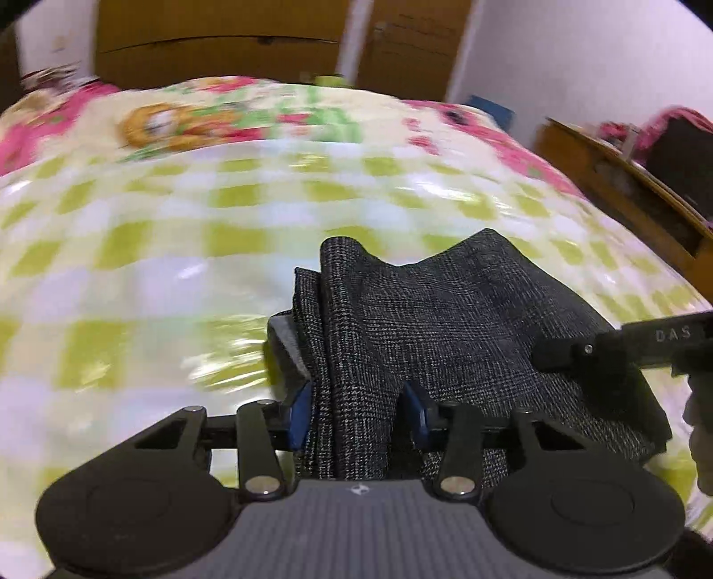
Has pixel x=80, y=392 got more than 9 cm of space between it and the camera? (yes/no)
yes

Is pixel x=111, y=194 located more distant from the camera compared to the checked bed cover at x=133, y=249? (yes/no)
yes

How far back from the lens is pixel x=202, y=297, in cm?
22

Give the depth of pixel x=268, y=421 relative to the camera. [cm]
9

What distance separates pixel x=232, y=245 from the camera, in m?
0.27

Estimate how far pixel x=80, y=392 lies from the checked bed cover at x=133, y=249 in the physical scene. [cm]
14

